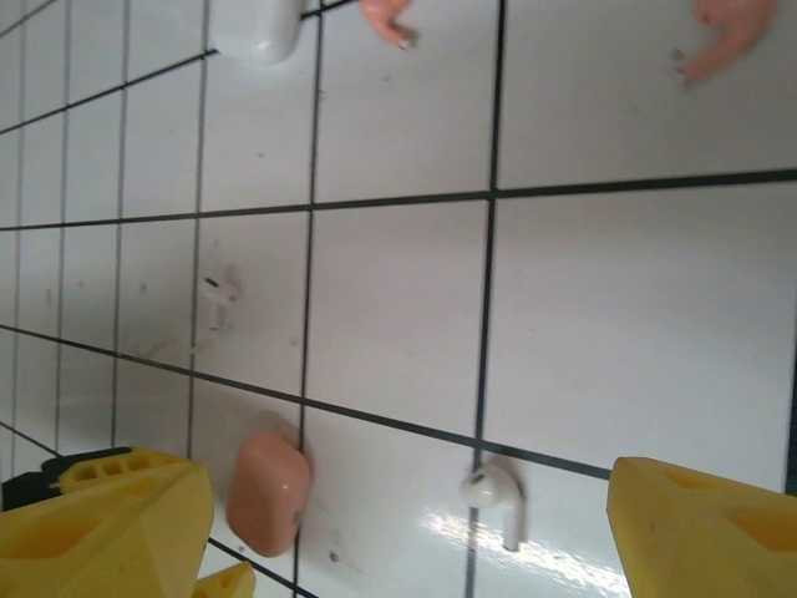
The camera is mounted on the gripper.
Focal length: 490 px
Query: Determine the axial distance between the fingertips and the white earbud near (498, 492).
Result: 6.5 cm
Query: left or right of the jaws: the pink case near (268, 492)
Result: left
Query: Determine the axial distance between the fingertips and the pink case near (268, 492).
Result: 10.8 cm
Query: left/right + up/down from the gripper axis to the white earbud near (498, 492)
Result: right 3.5 cm, down 7.3 cm
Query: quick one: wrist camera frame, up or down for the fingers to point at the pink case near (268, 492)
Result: down
